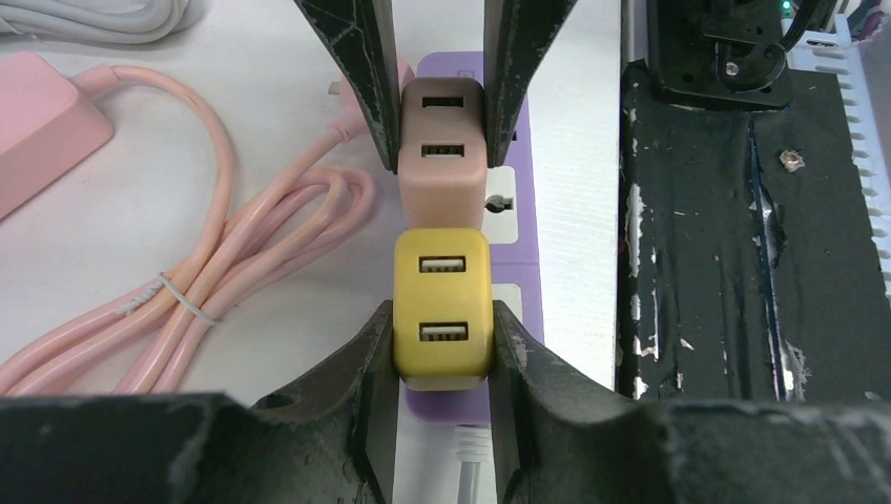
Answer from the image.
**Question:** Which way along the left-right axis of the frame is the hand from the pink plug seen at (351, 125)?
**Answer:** Right.

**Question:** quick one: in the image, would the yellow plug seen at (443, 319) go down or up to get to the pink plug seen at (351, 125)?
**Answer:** Up.

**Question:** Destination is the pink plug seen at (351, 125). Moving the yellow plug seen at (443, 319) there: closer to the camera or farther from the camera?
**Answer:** Farther.

